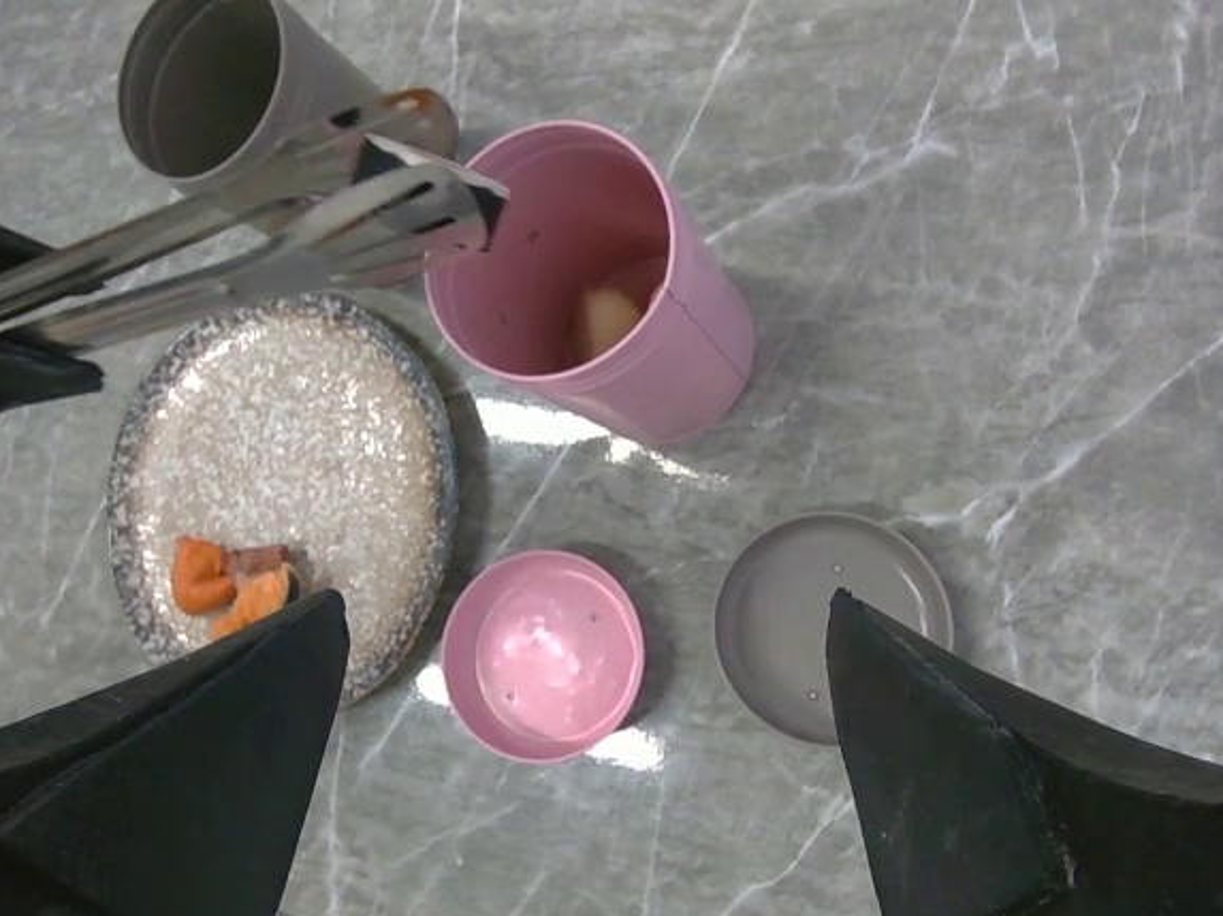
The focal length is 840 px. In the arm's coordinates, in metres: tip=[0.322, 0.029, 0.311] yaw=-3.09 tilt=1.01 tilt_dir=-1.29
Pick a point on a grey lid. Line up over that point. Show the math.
Grey lid: at (777, 588)
Going straight down, the gripper lands at: (807, 597)
Offset right in the picture ≈ -0.015 m
Offset up in the picture ≈ 0.005 m
Picture right, in the arm's axes = (cos(yaw), sin(yaw)) = (cos(-3.09), sin(-3.09)) = (-0.999, -0.052)
Picture up, in the arm's axes = (-sin(yaw), cos(yaw)) = (0.052, -0.999)
Move = offset right · picture right + offset up · picture up = -0.015 · (-0.999, -0.052) + 0.005 · (0.052, -0.999) = (0.015, -0.004) m
Target = tip + move = (0.322, 0.029) + (0.015, -0.004) = (0.337, 0.025) m
Distance to move = √(0.015² + (-0.004)²) = 0.016 m
Lined up before moving (within 0.02 m)? 0.016 < 0.02, so yes
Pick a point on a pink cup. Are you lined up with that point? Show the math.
Pink cup: at (592, 218)
Going straight down, the gripper lands at: (807, 597)
Offset right in the picture ≈ -0.088 m
Offset up in the picture ≈ 0.183 m
Picture right, in the arm's axes = (cos(yaw), sin(yaw)) = (cos(-3.09), sin(-3.09)) = (-0.999, -0.052)
Picture up, in the arm's axes = (-sin(yaw), cos(yaw)) = (0.052, -0.999)
Move = offset right · picture right + offset up · picture up = -0.088 · (-0.999, -0.052) + 0.183 · (0.052, -0.999) = (0.097, -0.178) m
Target = tip + move = (0.322, 0.029) + (0.097, -0.178) = (0.419, -0.149) m
Distance to move = √(0.097² + (-0.178)²) = 0.203 m
Lined up (within 0.02 m)? 0.203 ≥ 0.02, so no
